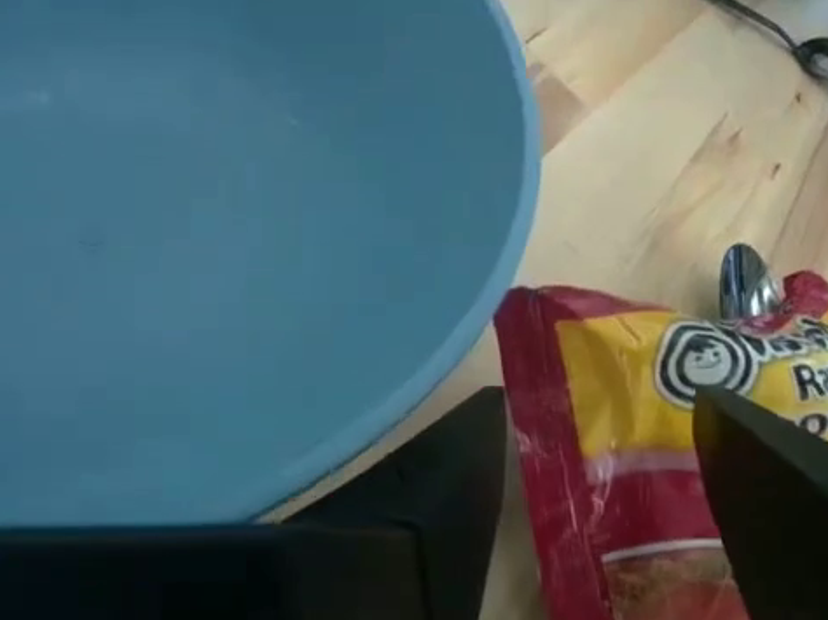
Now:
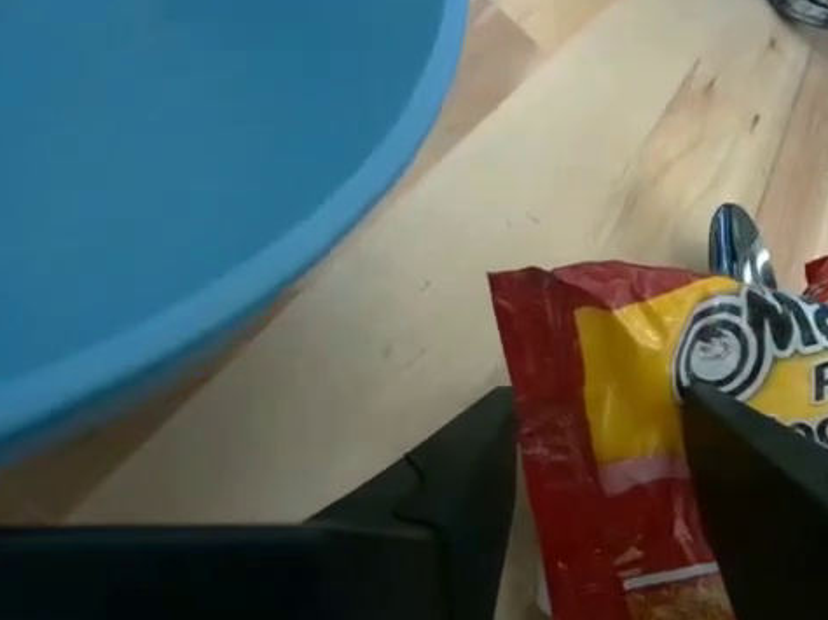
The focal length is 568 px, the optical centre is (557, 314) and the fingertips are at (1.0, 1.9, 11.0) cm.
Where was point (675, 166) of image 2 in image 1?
[698, 209]
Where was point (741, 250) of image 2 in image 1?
[749, 283]
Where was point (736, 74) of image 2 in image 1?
[760, 126]
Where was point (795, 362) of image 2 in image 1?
[775, 365]
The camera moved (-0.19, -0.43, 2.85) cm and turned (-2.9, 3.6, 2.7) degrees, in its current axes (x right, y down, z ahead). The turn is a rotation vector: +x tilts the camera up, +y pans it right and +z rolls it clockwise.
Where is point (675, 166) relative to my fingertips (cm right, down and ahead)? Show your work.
Same point in image 1: (698, 209)
Lens distortion: small
Corrected for the turn = (698, 209) rotated by (2.9, -3.6, -2.7) degrees = (656, 175)
Parallax in x = 656 - 675 = -19 px
Pixels from centre = 656 - 557 = 99 px
Depth = (focal length * move right - pixels from centre * move ahead) / parallax = (568 * (-0.19) - 99 * 2.85) / (-19) = (-107.92 - 282.15) / (-19) = -390.07 / (-19) = 20.5 cm
Right of the camera = (x - centre x) * depth / focal length = (675 - 557) * 20.5 / 568 = 4.3 cm
Down from the camera = (y - centre y) * depth / focal length = (166 - 314) * 20.5 / 568 = -5.3 cm
From the fingertips = (right, down, depth) - fingertips = (4.3, -5.3, 20.5) - (1.0, 1.9, 11.0) = (3.3, -7.2, 9.5) cm
If I closed now, would that point be between the fingertips? no
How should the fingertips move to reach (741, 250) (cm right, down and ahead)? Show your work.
Same point in image 1: (749, 283)
Lens distortion: small
Corrected for the turn = (749, 283) rotated by (2.9, -3.6, -2.7) degrees = (708, 247)
Parallax in x = 708 - 741 = -33 px
Pixels from centre = 708 - 557 = 151 px
Depth = (focal length * move right - pixels from centre * move ahead) / parallax = (568 * (-0.19) - 151 * 2.85) / (-33) = (-107.92 - 430.35) / (-33) = -538.27 / (-33) = 16.3 cm
Right of the camera = (x - centre x) * depth / focal length = (741 - 557) * 16.3 / 568 = 5.3 cm
Down from the camera = (y - centre y) * depth / focal length = (250 - 314) * 16.3 / 568 = -1.8 cm
From the fingertips = (right, down, depth) - fingertips = (5.3, -1.8, 16.3) - (1.0, 1.9, 11.0) = (4.3, -3.7, 5.3) cm
If I closed now, would that point be between the fingertips? no
